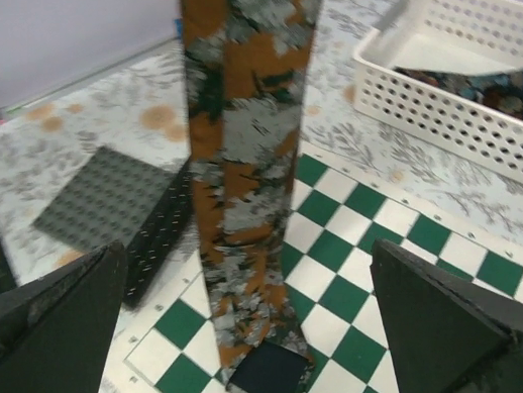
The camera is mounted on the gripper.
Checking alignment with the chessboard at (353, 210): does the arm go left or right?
right

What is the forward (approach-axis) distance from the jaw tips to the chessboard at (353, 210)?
21.1 cm

